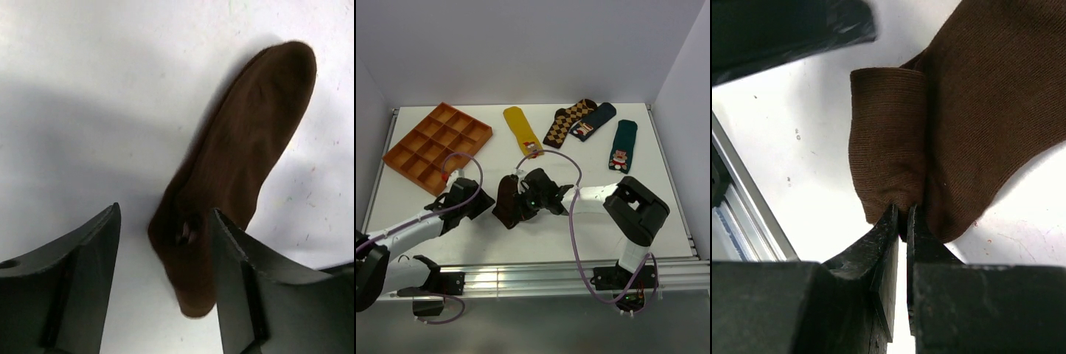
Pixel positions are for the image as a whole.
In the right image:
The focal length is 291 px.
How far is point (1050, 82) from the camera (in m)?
0.12
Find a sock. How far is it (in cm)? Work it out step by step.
Location: (887, 141)
Opposite edges: (946, 21), (1035, 155)
Span in pixels = √((1035 - 946)² + (155 - 21)²) = 161 px
Actual span ≈ 7.4 cm
Distance = focal length · actual span / span in pixels = 291 · 7.4 / 161 = 13.4 cm
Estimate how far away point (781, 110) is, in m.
0.23
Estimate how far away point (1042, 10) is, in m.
0.11
